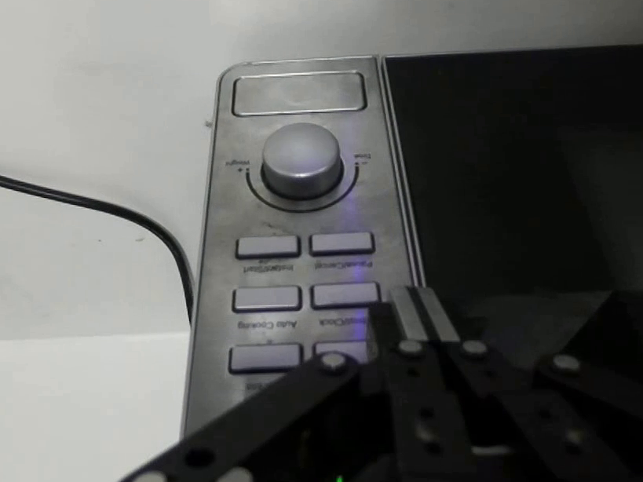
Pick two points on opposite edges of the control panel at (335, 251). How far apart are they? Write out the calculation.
Physical size ≈ 8.0 cm
Opposite edges: (201, 238), (418, 260)
Size in pixels = √((418 - 201)² + (260 - 238)²) = 218 px
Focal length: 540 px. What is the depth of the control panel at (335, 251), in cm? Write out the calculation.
Distance from the camera = focal length × physical size / size in pixels = 540 × 8.0 / 218 = 19.8 cm
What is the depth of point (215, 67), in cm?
27.8
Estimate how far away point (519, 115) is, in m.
0.232
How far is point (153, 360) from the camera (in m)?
0.506
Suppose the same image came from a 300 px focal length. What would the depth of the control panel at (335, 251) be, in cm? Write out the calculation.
Distance from the camera = focal length × physical size / size in pixels = 300 × 8.0 / 218 = 11.0 cm
